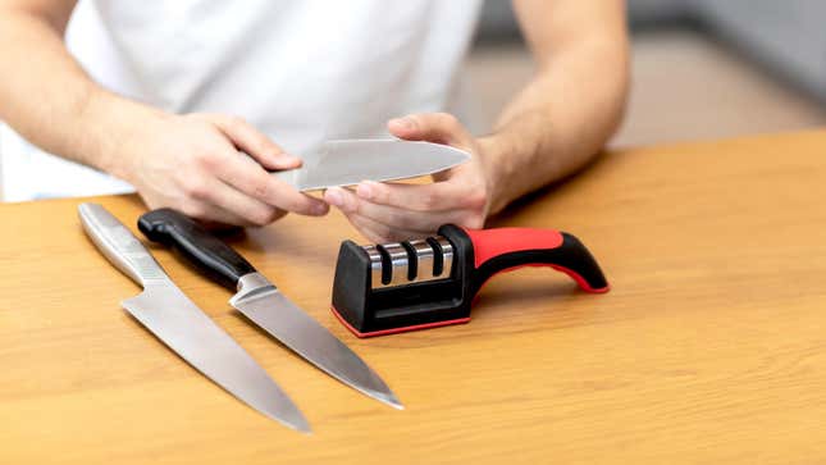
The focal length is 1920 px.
Any idea how wide the knife seen at (x=264, y=301) is? Report lengths in centimeters. Round it. Number only.
3

I'd like the real length of the knife sharpener seen at (x=445, y=276), please. Report lengths in centimeters. Round it. Number only.
18

How far is the knife sharpener seen at (x=445, y=276) from the knife seen at (x=264, y=301)? Report lengths in centimeters. Round it. Number only.
13

